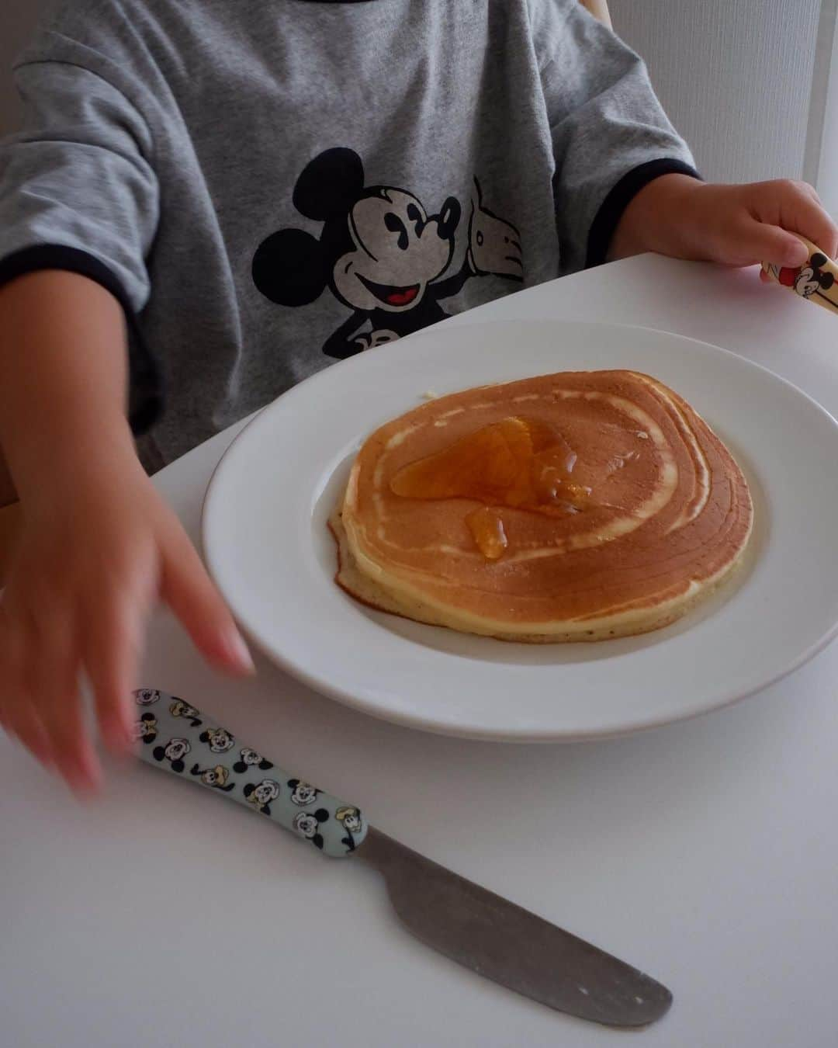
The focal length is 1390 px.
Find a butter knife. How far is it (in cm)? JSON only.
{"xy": [406, 873], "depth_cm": 34.5}
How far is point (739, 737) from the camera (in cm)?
37.2
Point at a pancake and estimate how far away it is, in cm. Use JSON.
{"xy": [544, 509], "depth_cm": 40.8}
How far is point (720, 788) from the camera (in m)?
0.360
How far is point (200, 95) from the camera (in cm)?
60.7
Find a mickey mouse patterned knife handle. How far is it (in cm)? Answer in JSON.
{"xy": [241, 773], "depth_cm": 36.3}
